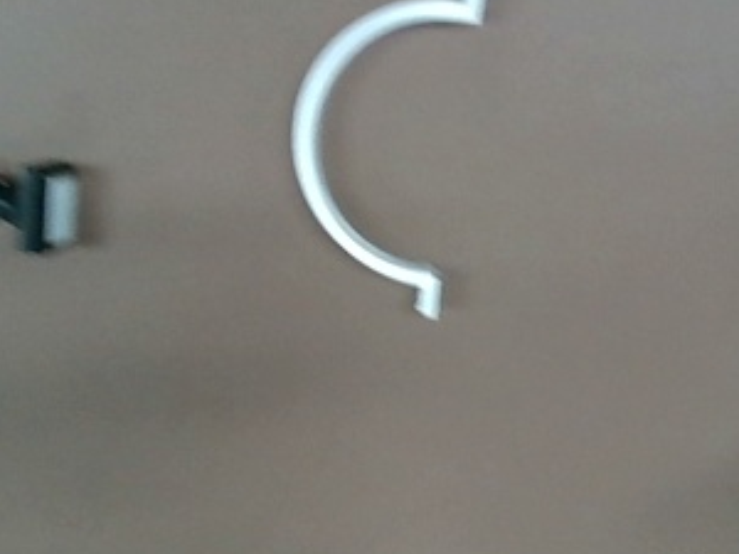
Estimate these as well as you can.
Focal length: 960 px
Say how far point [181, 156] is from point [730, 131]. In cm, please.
32.2
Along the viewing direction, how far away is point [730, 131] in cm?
54.0
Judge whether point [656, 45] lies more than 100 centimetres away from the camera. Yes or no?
No.
